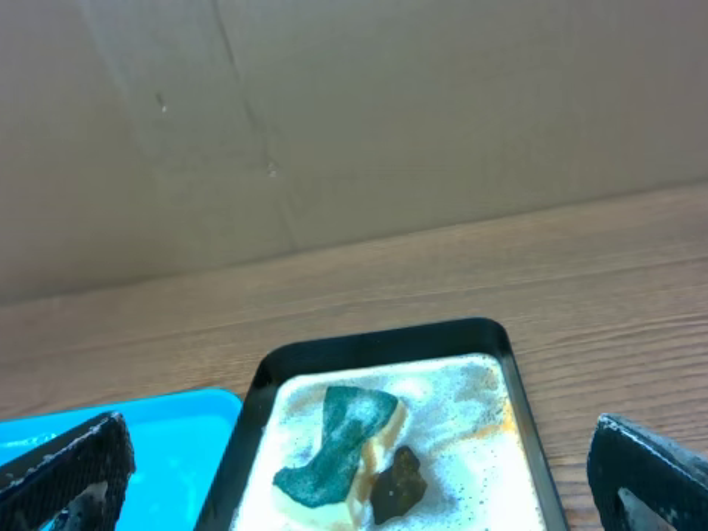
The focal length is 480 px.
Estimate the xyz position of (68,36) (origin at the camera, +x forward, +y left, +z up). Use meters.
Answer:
(0.545, 0.327, 0.263)

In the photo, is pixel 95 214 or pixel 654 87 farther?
pixel 95 214

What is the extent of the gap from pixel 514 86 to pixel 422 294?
259 mm

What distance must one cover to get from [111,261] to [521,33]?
2.017 ft

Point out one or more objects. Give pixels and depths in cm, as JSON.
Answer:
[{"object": "green-and-yellow sponge", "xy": [339, 435], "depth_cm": 29.3}, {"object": "cardboard wall", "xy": [332, 118], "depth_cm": 56.9}]

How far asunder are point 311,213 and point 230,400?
307 millimetres

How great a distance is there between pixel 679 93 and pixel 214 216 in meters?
0.57

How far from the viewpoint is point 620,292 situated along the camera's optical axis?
40.9 cm

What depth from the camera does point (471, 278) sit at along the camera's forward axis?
49.2cm

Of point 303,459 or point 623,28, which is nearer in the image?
point 303,459

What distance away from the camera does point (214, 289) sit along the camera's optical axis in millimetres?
617

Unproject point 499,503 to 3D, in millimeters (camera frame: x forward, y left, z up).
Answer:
(256, -78, -128)

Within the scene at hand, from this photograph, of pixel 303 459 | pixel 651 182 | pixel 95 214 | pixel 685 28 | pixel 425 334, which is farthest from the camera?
pixel 95 214

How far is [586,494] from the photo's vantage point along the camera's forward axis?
0.26 metres

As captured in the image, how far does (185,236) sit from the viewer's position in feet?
2.18

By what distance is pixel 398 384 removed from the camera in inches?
13.99

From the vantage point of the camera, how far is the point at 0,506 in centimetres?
6.3

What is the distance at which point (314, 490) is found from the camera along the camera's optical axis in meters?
0.27
